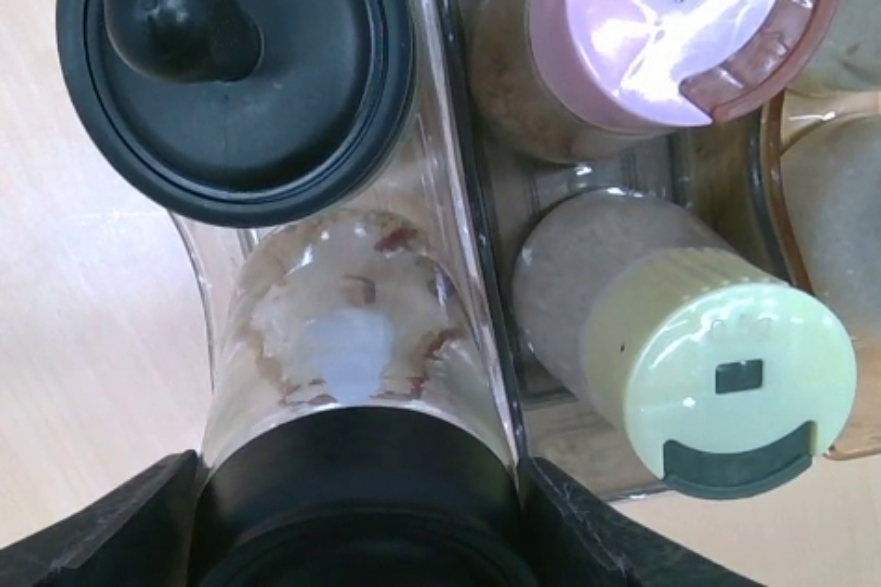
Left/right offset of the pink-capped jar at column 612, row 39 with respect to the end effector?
The sideways correction needed to align the end effector with the pink-capped jar at column 612, row 39 is 44 mm to the right.

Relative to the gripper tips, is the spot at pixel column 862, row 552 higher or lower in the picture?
The spot at pixel column 862, row 552 is lower in the picture.

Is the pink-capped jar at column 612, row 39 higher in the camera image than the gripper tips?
Yes.

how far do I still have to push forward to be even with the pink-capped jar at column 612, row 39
The forward offset of the pink-capped jar at column 612, row 39 from the gripper's fingertips along the tool axis is 41 mm.

